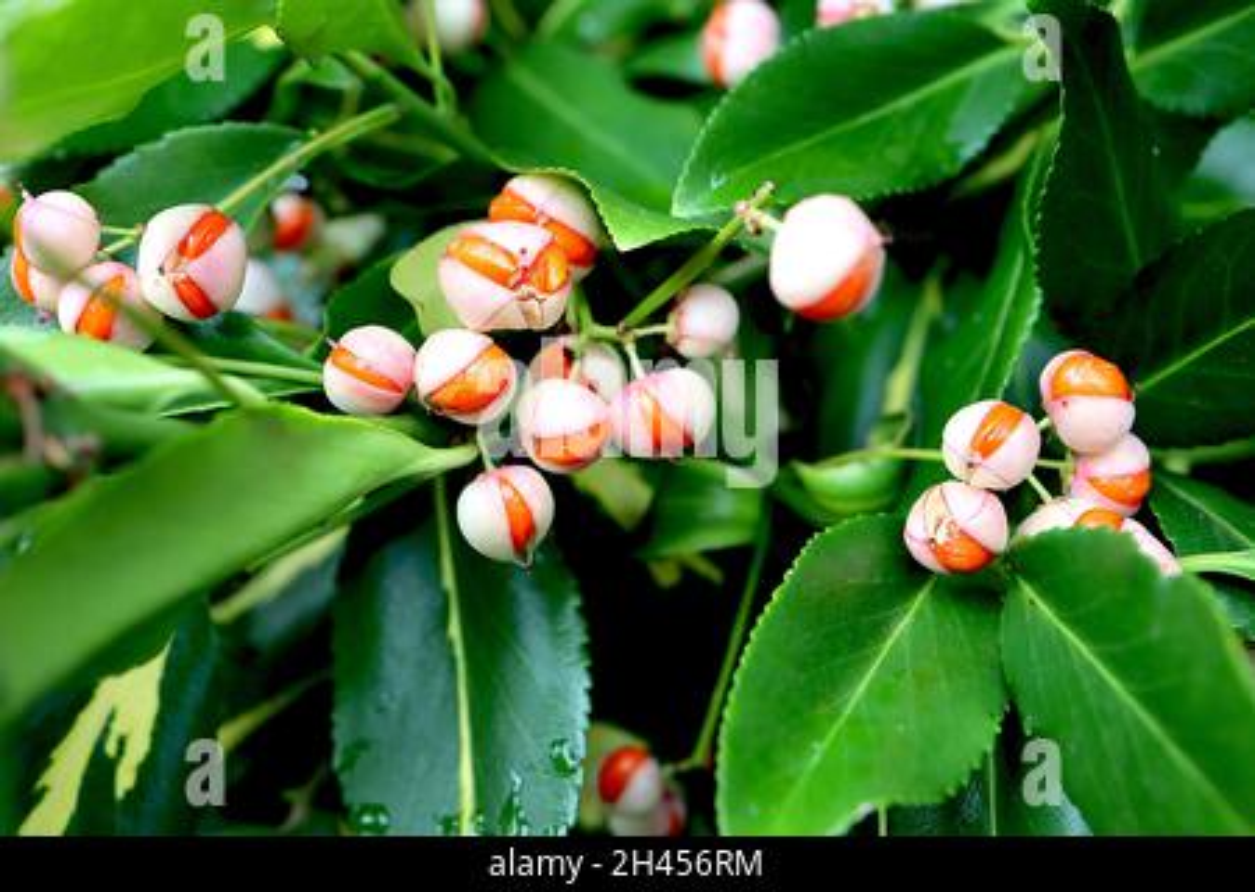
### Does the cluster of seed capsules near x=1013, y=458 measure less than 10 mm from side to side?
No.

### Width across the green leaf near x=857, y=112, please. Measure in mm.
17 mm.

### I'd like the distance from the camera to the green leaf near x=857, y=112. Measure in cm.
22.9 cm.

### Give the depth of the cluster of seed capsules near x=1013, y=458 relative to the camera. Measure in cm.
19.9 cm.

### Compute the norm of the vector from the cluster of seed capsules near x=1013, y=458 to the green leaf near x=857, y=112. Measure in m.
0.047 m.

